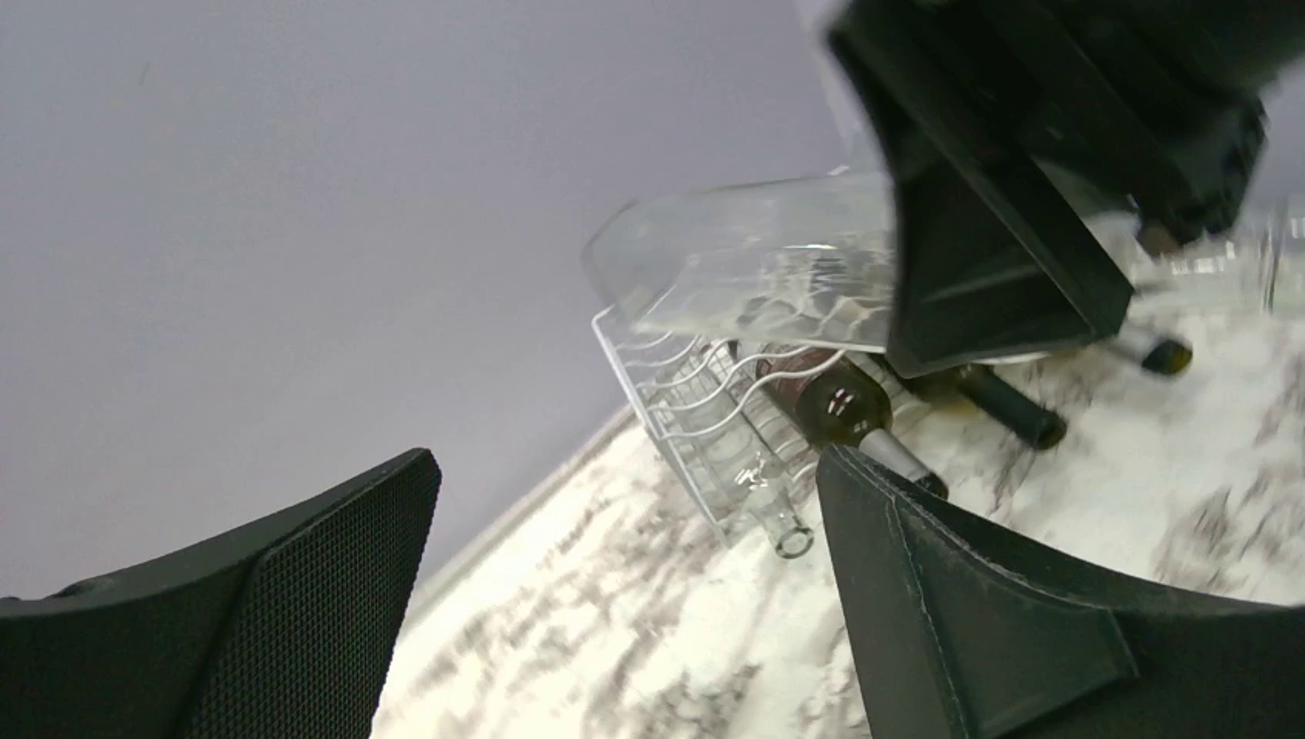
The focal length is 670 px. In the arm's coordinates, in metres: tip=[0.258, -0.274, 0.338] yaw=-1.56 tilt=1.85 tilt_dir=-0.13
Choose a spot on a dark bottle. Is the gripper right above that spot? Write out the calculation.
Dark bottle: pixel (971, 384)
Going straight down, the gripper lands: below the image
Error right in the image ≈ 0.139 m
Error up in the image ≈ 0.294 m
Image right, in the arm's axes = (cos(yaw), sin(yaw)) = (cos(-1.56), sin(-1.56)) = (0.011, -1.000)
Image up, in the arm's axes = (-sin(yaw), cos(yaw)) = (1.000, 0.011)
Move = error right × image right + error up × image up = 0.139 × (0.011, -1.000) + 0.294 × (1.000, 0.011) = (0.296, -0.136) m
Goal = tip + move = (0.258, -0.274) + (0.296, -0.136) = (0.554, -0.410) m
Length of the move = √(0.296² + (-0.136)²) = 0.326 m
Lined up (within 0.02 m)? 0.326 ≥ 0.02, so no
